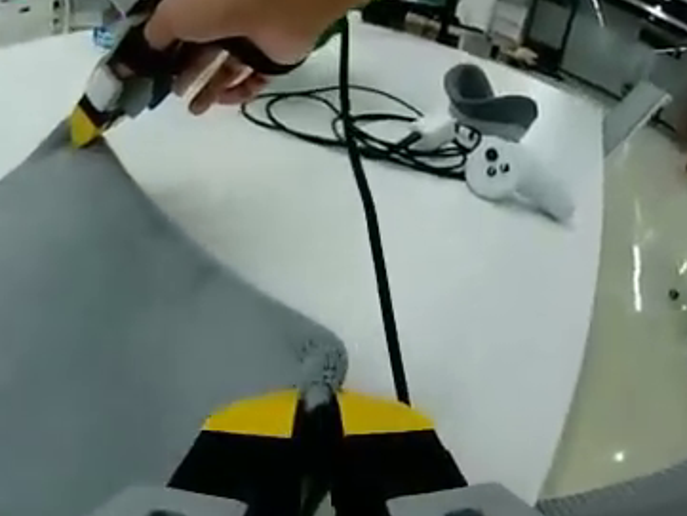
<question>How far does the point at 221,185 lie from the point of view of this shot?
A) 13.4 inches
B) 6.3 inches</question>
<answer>A)</answer>
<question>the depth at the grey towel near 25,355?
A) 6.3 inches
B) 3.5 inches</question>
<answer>A)</answer>
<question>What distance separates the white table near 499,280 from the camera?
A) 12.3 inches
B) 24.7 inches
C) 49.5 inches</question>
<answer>A)</answer>
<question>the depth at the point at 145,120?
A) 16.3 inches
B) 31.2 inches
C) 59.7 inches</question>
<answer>A)</answer>
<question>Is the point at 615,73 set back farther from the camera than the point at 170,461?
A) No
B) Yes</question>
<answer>B)</answer>
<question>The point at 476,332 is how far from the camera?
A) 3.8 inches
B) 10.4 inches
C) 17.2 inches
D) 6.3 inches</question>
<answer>B)</answer>
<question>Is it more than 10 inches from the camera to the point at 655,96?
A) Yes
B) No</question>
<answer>A)</answer>
